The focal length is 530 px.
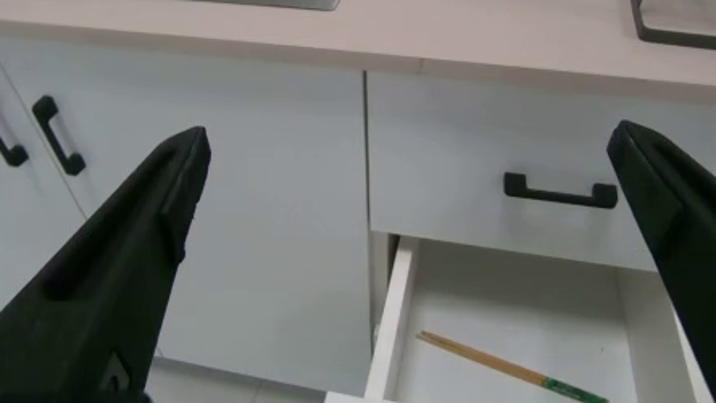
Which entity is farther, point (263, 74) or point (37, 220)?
point (37, 220)

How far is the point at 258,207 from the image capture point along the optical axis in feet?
2.005

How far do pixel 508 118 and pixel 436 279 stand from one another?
0.354 meters

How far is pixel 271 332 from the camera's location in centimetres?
80.5

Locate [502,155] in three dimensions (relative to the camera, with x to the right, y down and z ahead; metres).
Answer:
(0.135, -0.043, 0.487)

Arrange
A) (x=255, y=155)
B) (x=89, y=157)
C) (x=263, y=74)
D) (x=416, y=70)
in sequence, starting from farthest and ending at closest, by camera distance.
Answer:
1. (x=89, y=157)
2. (x=255, y=155)
3. (x=263, y=74)
4. (x=416, y=70)

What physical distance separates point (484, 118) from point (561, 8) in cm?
13.4

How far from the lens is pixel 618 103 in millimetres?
423

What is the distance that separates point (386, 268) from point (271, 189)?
0.562 ft

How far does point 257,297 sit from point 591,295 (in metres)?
0.467

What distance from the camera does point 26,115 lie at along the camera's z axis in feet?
1.974

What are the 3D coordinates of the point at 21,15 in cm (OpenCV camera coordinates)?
(-31.6, -17.6, 49.5)

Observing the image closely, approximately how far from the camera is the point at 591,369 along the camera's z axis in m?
0.665

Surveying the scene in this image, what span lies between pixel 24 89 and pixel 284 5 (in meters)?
0.308

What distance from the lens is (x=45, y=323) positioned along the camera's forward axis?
0.251 feet

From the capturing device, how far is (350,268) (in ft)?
2.138

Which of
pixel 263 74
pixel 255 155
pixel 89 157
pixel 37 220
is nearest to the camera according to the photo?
pixel 263 74

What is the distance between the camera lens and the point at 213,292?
2.500ft

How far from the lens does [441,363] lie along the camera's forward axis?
0.678 metres

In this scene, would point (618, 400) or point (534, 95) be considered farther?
point (618, 400)

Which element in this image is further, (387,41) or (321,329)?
(321,329)

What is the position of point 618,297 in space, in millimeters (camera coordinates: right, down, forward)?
(364, 134, 730)

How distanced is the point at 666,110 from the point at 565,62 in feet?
0.314
